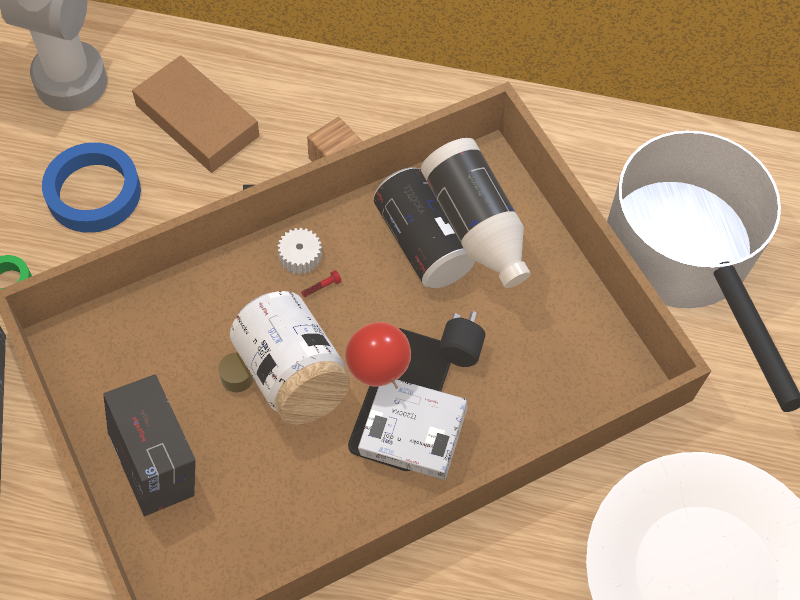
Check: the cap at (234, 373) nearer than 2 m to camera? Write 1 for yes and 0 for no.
1
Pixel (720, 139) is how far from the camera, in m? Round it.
1.3 m
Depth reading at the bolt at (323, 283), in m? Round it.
1.3 m
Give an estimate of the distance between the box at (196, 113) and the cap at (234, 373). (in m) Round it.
0.3 m
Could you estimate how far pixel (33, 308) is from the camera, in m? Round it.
1.2 m
